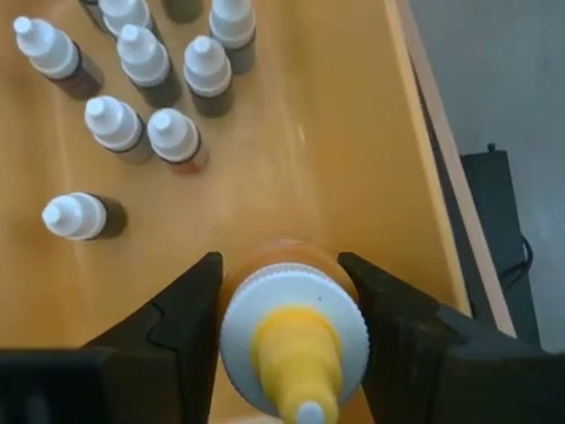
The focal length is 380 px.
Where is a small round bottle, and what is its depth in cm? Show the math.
Position in the image: (58, 59)
Endpoints: (40, 71), (72, 40)
Size in pixels = √((72 - 40)² + (71 - 40)²) = 45 px
Real size ≈ 1.7 cm
Distance = focal length · real size / size in pixels = 380 · 1.7 / 45 = 14.4 cm
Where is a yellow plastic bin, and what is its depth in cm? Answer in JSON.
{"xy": [317, 177], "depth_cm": 16.0}
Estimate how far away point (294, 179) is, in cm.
16.5
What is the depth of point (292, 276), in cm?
7.0
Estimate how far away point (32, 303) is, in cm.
14.5
